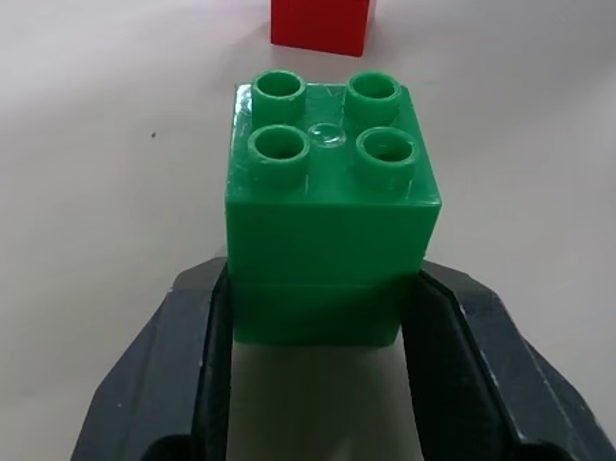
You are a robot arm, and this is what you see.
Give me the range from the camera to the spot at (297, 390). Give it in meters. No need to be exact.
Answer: 0.10 m
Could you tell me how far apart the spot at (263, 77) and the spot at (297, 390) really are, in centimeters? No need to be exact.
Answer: 6 cm
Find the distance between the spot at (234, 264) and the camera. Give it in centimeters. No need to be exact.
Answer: 9 cm
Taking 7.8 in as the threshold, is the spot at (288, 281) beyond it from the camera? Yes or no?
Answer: no
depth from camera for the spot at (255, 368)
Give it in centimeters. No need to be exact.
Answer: 10 cm
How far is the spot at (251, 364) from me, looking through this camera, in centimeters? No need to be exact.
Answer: 10 cm
